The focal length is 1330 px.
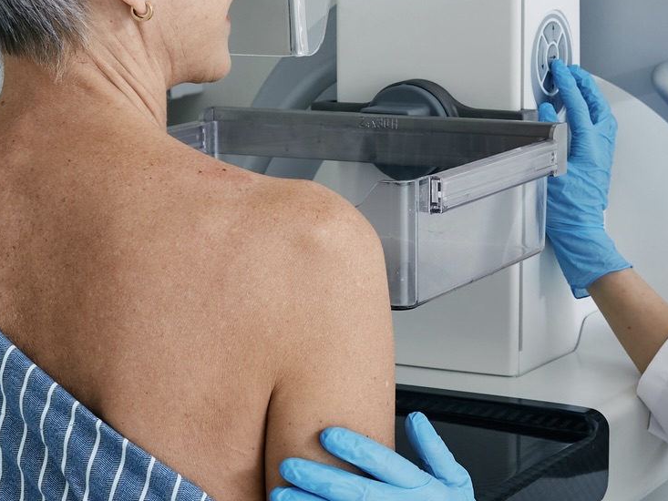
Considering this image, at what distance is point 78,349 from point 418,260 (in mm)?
358

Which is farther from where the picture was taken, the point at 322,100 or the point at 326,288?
the point at 322,100

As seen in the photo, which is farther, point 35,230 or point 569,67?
point 569,67

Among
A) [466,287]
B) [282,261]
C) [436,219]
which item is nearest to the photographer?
[282,261]

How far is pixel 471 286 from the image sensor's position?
151cm

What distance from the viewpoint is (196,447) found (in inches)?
34.4

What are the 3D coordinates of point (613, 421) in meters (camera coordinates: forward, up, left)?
(1.40, -0.18, -0.30)

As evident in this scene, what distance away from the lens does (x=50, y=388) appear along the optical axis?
2.84ft

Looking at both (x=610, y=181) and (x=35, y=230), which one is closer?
(x=35, y=230)

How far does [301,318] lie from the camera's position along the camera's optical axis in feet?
2.80

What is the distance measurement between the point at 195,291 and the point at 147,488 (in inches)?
4.9

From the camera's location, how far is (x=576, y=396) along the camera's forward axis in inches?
56.9

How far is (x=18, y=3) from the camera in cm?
93

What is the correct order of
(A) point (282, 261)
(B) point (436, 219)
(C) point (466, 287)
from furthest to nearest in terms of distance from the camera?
1. (C) point (466, 287)
2. (B) point (436, 219)
3. (A) point (282, 261)

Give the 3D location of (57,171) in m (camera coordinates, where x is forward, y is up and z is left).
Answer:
(0.91, 0.05, 0.18)

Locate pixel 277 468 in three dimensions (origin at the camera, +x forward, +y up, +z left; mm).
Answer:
(879, -140, 35)

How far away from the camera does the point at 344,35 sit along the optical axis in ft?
5.13

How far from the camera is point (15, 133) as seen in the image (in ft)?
3.10

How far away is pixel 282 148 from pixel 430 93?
6.8 inches

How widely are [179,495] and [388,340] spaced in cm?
17

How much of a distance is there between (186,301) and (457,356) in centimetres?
73

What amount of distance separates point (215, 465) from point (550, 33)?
0.81 metres

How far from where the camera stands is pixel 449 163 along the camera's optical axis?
1400mm
